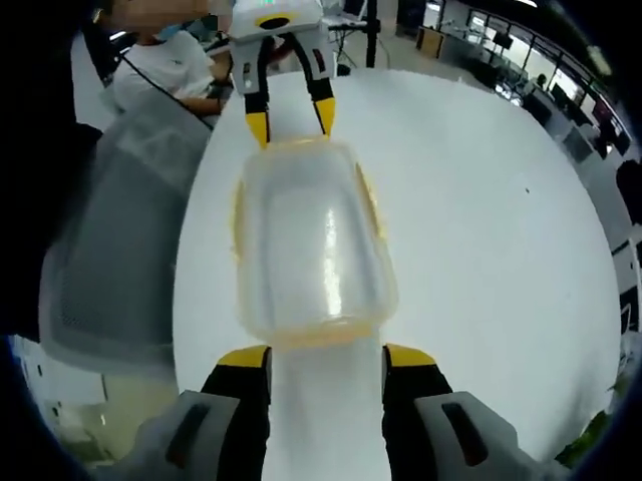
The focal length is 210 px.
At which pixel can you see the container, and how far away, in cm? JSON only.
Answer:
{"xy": [311, 246], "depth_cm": 22.8}

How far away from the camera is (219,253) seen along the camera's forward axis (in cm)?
23.1

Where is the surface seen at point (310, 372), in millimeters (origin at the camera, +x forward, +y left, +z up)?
(176, 13, -118)

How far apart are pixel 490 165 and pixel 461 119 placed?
0.15 metres

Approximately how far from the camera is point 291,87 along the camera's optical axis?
0.40m

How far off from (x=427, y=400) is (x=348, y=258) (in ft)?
0.57

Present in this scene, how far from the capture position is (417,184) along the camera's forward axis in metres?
0.26

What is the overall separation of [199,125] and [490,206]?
53.6cm

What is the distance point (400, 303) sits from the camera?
0.20 metres

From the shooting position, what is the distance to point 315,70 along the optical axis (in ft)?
0.50

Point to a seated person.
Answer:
[171,60]

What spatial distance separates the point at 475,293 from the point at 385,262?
0.12m

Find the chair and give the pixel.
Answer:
(110,230)

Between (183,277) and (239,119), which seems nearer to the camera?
(183,277)

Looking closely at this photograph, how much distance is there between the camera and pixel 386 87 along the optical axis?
389mm

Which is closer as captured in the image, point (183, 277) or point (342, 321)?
point (342, 321)

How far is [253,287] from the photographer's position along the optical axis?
8.30 inches

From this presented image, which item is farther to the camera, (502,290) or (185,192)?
(185,192)

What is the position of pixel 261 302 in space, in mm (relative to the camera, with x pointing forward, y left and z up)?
(204, 63, -56)

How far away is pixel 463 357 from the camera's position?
0.550 feet
